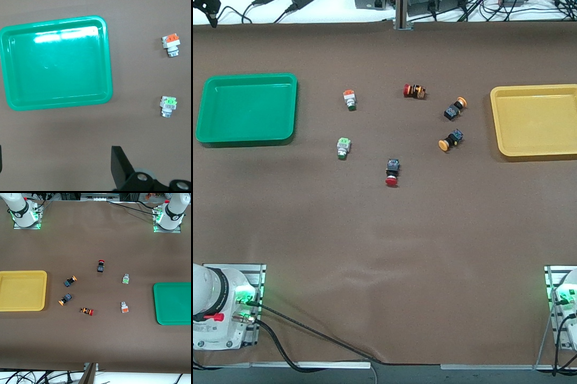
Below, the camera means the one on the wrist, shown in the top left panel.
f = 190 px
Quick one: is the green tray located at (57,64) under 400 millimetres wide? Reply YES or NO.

YES

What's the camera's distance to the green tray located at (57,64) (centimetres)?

Maybe 58.9 centimetres.

